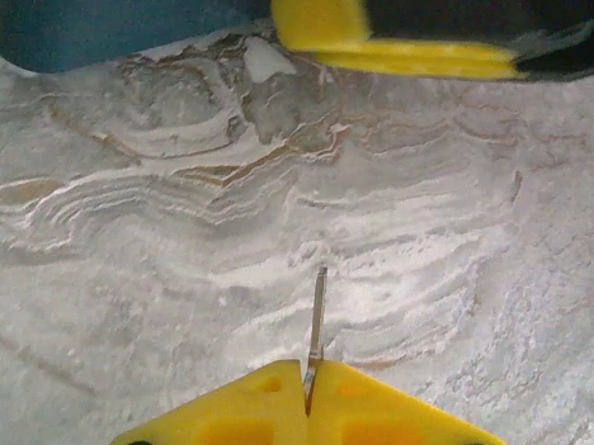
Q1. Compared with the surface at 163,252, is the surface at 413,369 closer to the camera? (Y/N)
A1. N

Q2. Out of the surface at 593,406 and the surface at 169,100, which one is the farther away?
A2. Checking the surface at 593,406 against the surface at 169,100, the farther from the camera turns out to be the surface at 593,406.

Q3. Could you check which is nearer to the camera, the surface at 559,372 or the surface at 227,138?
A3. Comparing the surface at 559,372 with the surface at 227,138, the nearer to the camera is the surface at 227,138.

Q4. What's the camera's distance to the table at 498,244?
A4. The table at 498,244 is at a depth of 0.227m.

